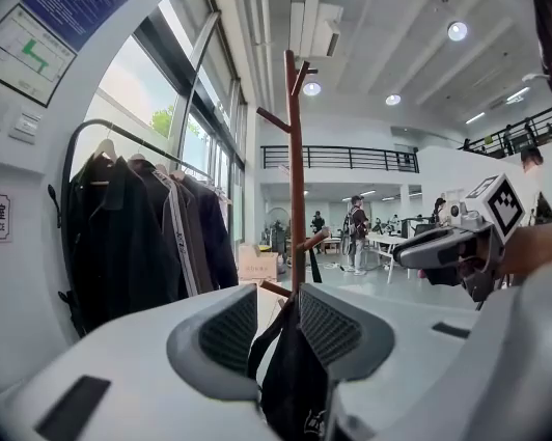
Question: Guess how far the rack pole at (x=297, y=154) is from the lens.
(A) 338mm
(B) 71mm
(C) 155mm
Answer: A

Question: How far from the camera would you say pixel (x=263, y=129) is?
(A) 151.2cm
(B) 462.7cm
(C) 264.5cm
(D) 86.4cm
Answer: B

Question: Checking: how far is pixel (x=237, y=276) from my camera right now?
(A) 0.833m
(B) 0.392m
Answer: A

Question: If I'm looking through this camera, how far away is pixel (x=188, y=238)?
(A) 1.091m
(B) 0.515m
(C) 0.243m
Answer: B

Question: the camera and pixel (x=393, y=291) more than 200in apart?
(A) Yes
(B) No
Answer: B

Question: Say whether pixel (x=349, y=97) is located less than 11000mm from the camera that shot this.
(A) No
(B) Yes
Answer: B

